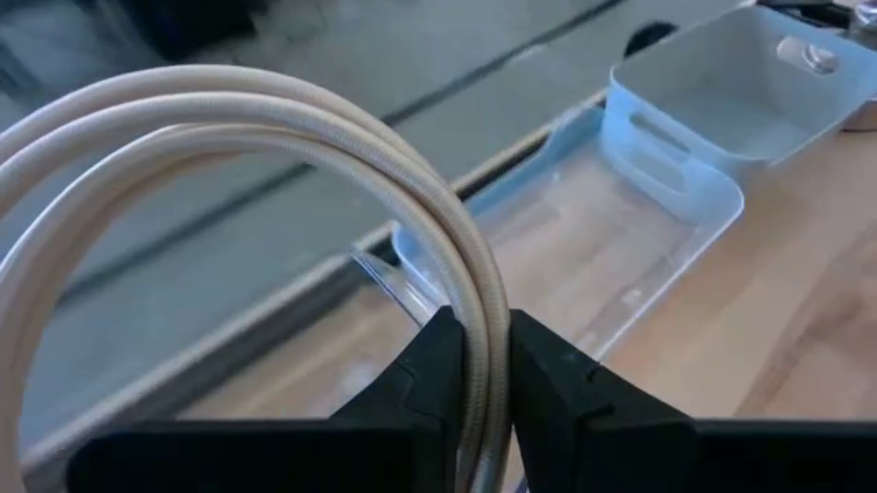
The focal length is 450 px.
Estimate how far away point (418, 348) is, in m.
0.082
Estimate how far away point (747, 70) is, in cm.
43.2
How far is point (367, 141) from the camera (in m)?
0.095
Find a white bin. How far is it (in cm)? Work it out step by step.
Position in the image: (714, 102)
Edge pixels: (612, 154), (847, 40)
Size in pixels = √((847 − 612)² + (154 − 40)²) = 261 px
Real size ≈ 23.5 cm
Distance from the camera = focal length × real size ÷ size in pixels = 450 × 23.5 ÷ 261 = 40.5 cm
